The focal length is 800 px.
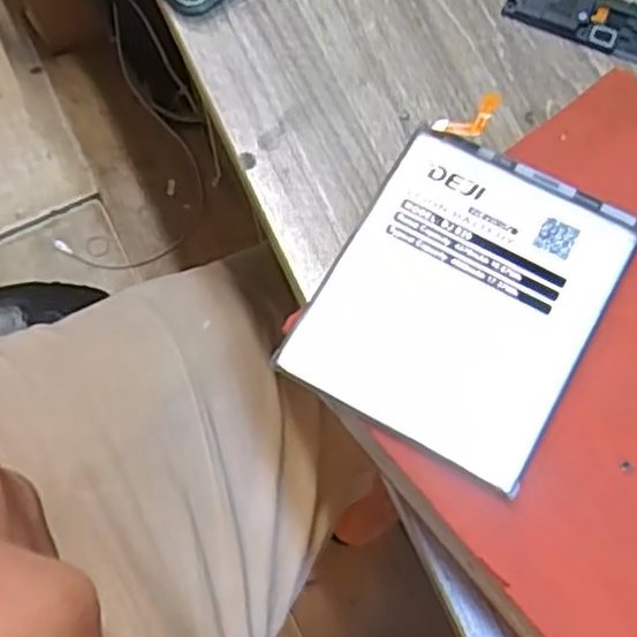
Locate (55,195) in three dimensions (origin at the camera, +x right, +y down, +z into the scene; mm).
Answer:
(-344, -161, 1071)

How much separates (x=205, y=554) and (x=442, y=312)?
0.873ft

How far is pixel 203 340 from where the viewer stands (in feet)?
1.301

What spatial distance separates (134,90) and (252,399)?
785mm

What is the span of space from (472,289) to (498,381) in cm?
2.3

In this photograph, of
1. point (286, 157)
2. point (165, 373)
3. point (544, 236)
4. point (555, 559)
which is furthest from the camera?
point (165, 373)

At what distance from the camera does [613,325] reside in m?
0.188

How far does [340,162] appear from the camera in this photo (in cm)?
24.8

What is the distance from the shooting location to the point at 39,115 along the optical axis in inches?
43.85

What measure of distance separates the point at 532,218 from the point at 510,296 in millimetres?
21

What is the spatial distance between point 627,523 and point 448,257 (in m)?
0.072

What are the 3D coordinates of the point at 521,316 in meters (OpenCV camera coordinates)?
(0.047, -0.001, 0.186)

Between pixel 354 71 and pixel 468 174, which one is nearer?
pixel 468 174

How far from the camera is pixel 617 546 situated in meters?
0.171

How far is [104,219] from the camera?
106.5 cm

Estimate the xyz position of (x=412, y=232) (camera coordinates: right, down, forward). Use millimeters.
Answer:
(23, -21, 193)

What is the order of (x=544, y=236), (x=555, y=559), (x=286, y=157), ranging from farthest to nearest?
(x=286, y=157), (x=544, y=236), (x=555, y=559)

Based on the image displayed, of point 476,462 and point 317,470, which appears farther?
point 317,470

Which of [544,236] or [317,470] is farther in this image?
[317,470]

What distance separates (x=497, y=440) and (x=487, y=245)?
4.7cm

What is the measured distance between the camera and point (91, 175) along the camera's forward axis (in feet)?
3.526

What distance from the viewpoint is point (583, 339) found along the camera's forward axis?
184 mm

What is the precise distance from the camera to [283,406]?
41.3cm
